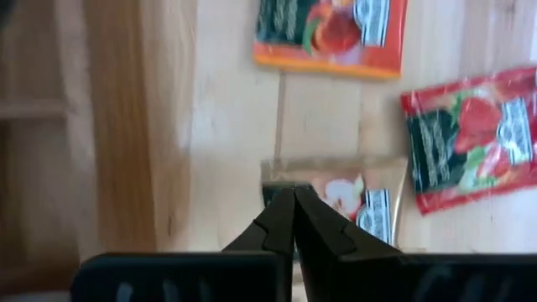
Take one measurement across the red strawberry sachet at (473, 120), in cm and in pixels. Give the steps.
Actual size ~ 6.3 cm
Opposite edges: (465, 80), (490, 195)
Size in the image = sqrt((490 - 465)**2 + (195 - 80)**2) = 118 px
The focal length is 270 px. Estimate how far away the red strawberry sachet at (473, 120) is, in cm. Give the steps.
Depth = focal length * actual size / size in the image = 270 * 6.3 / 118 = 14.4 cm
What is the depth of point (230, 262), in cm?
3.5
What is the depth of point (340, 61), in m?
0.137
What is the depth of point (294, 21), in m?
0.134
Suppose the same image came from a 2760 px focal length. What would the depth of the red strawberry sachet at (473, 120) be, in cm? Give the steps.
Depth = focal length * actual size / size in the image = 2760 * 6.3 / 118 = 147.4 cm
